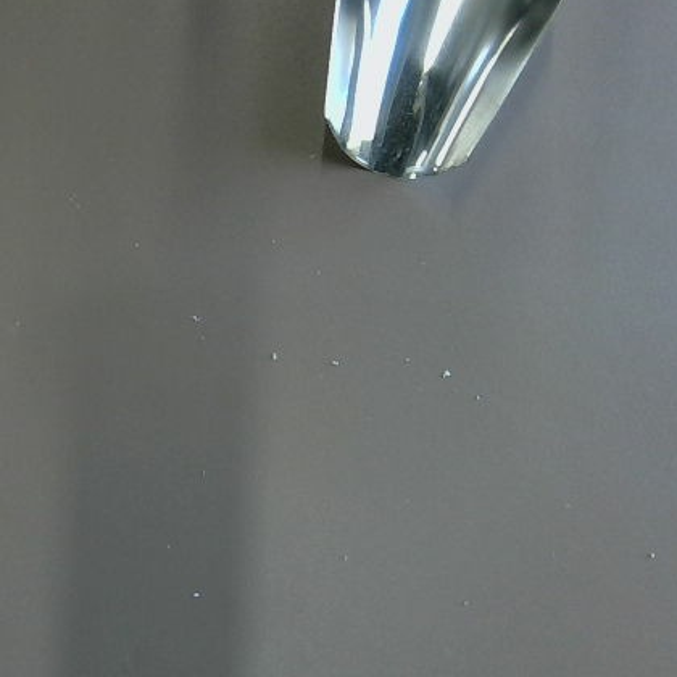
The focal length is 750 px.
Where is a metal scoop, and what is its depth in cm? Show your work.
Location: (450, 16)
Opposite edges: (333, 20), (536, 46)
Span in the image = sqrt((536 - 333)^2 + (46 - 20)^2) = 205 px
Physical span ≈ 8.8 cm
Depth = focal length * physical span / span in the image = 750 * 8.8 / 205 = 32.2 cm
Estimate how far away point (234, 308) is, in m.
0.358
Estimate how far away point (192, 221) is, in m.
0.361
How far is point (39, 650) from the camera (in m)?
0.367
